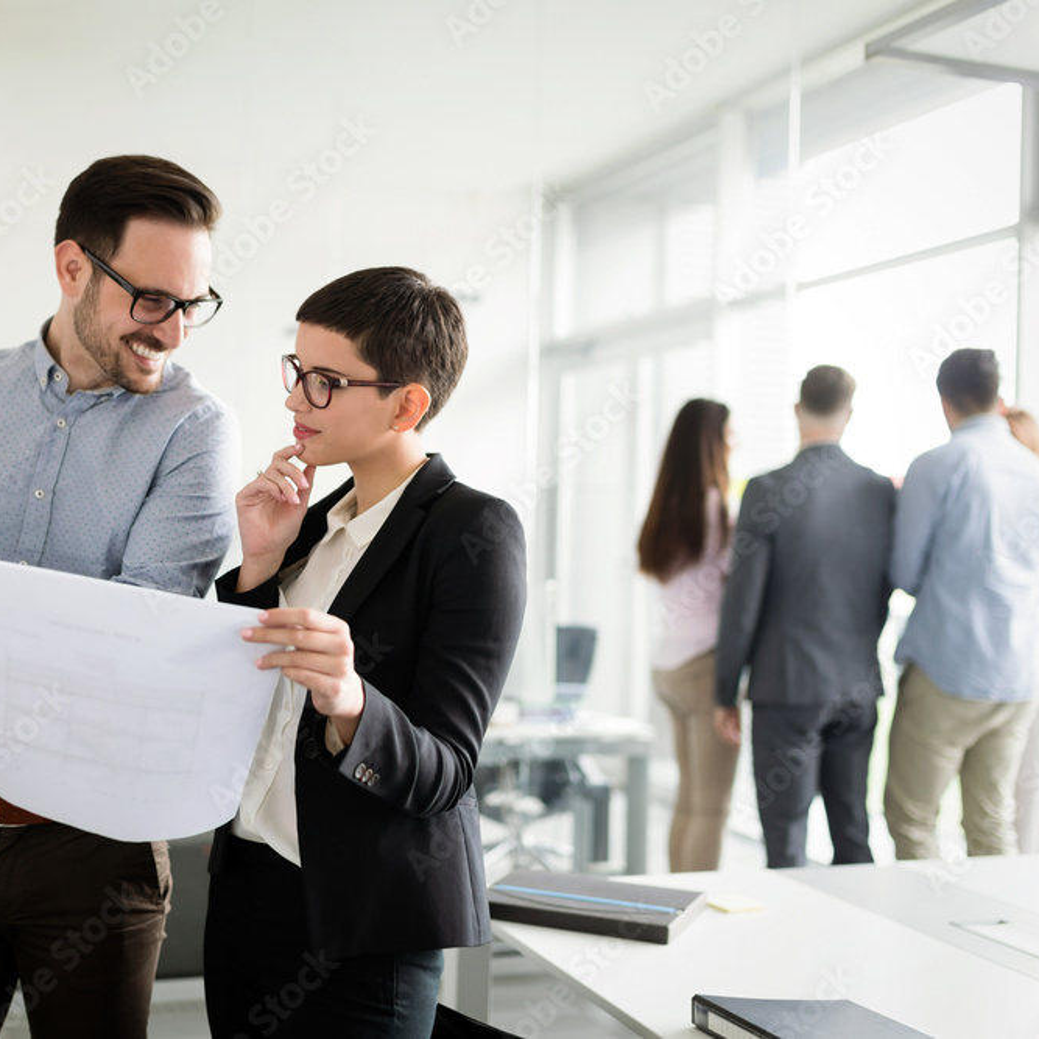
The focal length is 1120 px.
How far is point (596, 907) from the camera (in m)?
1.71
